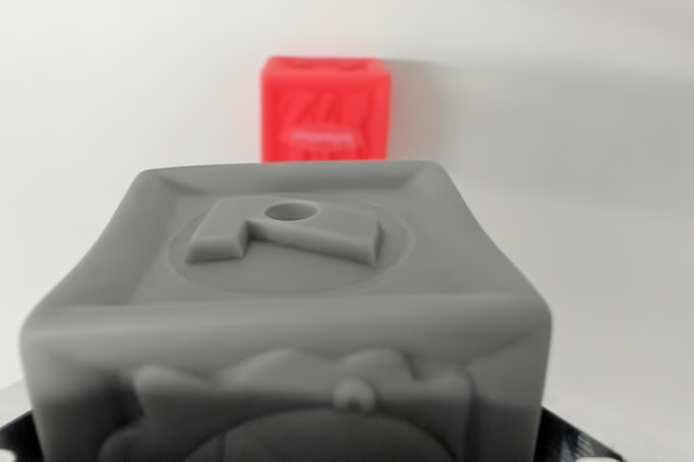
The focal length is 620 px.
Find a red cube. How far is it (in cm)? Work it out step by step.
Location: (325, 109)
Endpoints: (262, 109), (388, 109)
Size in the image = 388 − 262 = 126 px
Actual size ≈ 5.3 cm
Distance = focal length × actual size ÷ size in the image = 620 × 5.3 ÷ 126 = 26.1 cm
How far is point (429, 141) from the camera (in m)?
0.314
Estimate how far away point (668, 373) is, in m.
0.349
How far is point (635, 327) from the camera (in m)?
0.342
